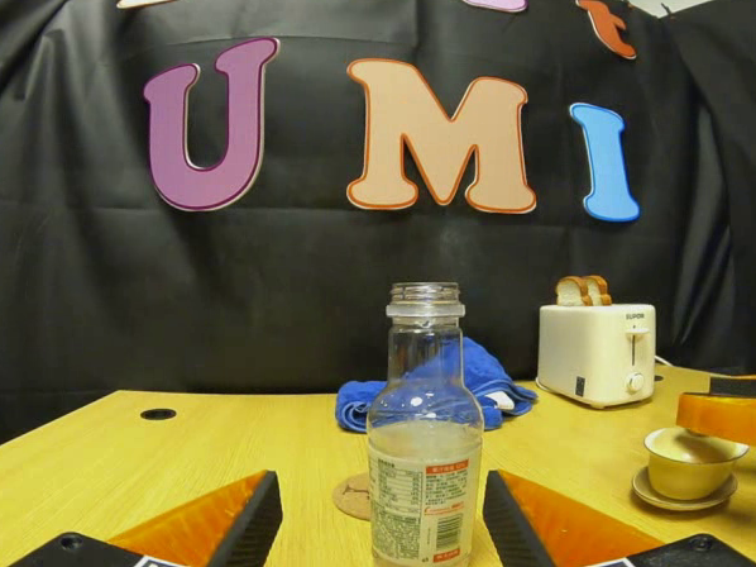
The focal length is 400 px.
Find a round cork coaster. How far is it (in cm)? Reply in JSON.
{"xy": [350, 494], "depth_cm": 29.1}
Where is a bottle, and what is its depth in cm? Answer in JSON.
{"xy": [422, 418], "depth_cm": 16.9}
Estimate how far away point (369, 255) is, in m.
0.60
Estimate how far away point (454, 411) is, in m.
0.17
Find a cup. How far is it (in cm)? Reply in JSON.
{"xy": [693, 458], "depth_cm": 19.3}
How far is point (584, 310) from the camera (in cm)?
50.6
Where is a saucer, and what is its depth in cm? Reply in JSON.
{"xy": [647, 494], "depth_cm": 21.1}
